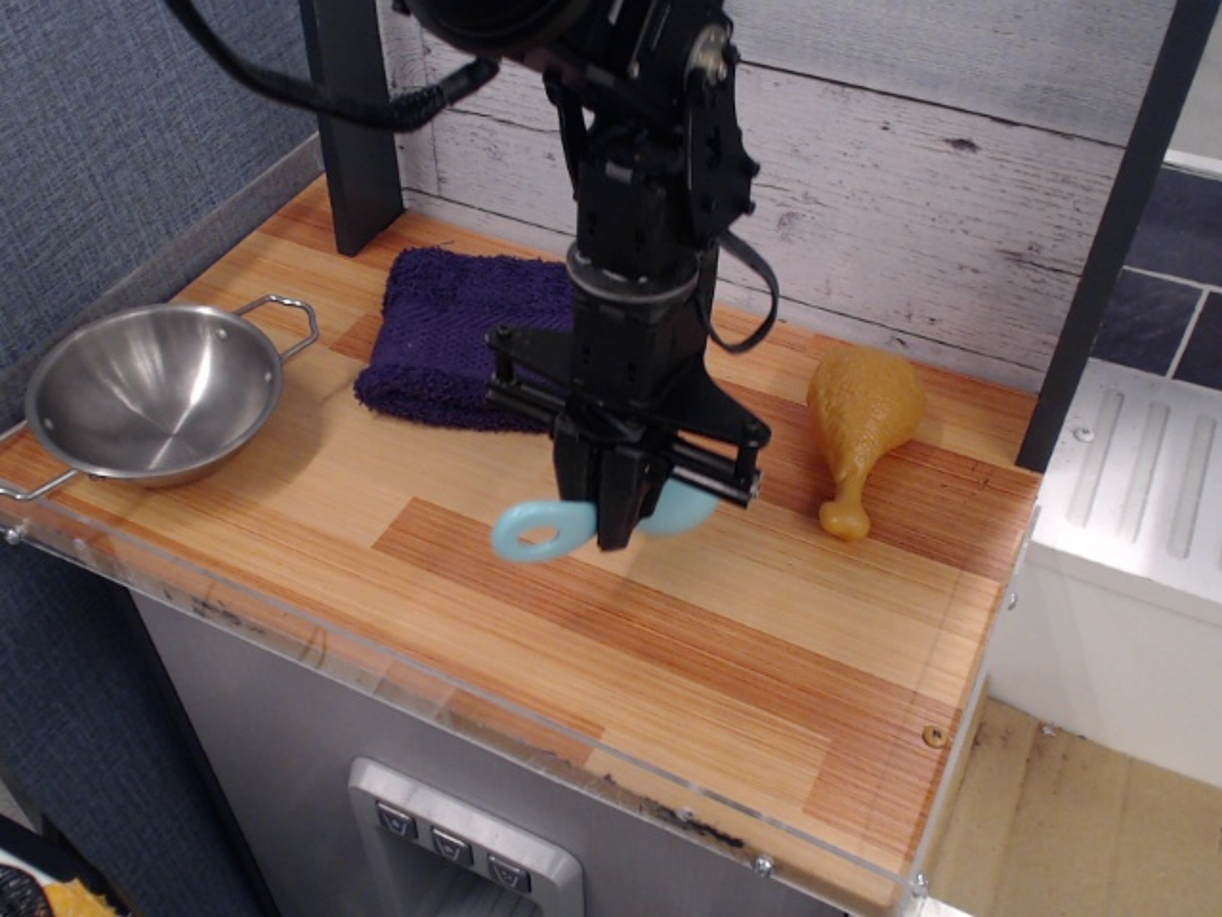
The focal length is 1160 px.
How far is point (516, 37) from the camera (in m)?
0.228
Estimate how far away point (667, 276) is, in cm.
33.7
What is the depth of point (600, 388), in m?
0.367
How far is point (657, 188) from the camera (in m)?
0.313
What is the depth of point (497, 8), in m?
0.222
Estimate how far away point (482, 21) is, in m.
0.223
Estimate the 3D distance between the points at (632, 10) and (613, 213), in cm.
7.0
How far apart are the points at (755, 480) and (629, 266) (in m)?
0.083
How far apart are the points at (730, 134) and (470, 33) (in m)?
0.107
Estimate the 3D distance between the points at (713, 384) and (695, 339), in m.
0.017
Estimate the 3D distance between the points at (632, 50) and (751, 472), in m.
0.150
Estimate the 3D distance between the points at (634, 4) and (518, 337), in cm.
14.5
